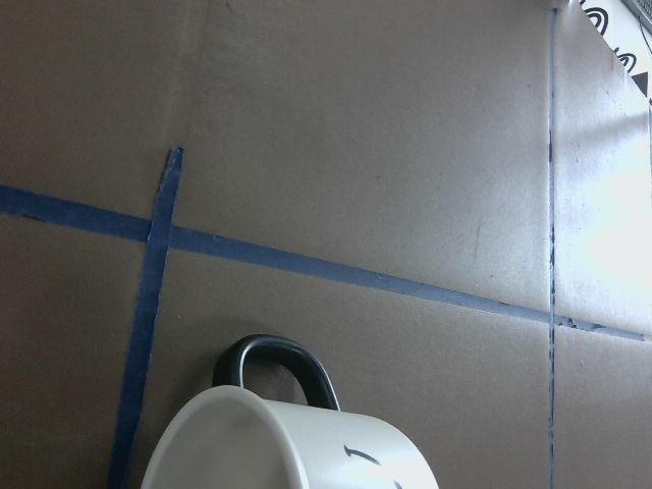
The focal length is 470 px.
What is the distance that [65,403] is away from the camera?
175 millimetres

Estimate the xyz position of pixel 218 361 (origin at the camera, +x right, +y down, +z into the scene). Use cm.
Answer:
(-4.8, 5.2, 21.2)

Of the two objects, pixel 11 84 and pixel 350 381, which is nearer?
pixel 11 84

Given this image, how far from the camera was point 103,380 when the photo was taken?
18.4cm

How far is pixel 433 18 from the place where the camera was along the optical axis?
0.363 metres

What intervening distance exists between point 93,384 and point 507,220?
13.85 inches

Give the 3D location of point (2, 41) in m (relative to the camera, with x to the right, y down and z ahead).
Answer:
(-0.117, -0.074, 0.170)

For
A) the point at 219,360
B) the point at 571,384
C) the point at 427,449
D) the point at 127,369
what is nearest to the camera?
the point at 127,369

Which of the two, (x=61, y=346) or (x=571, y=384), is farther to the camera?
(x=571, y=384)

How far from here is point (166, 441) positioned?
0.188 m

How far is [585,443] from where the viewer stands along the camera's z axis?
1.634 feet

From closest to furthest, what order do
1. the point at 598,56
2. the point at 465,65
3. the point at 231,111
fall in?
the point at 231,111 < the point at 465,65 < the point at 598,56

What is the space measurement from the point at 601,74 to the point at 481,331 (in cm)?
45.6

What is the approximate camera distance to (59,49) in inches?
7.19

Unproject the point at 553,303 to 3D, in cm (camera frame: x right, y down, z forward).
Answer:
(22.7, 5.6, 47.1)

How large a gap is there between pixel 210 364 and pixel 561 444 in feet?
1.307

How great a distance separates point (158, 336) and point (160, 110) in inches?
3.88

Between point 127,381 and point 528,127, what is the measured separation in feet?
1.386

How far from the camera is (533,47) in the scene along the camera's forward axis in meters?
0.483

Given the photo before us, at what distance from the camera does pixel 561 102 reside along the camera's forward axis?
0.524m

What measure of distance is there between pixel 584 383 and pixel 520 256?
0.190 metres

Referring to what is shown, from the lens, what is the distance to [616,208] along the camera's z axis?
62.5 cm

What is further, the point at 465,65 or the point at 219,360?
the point at 465,65
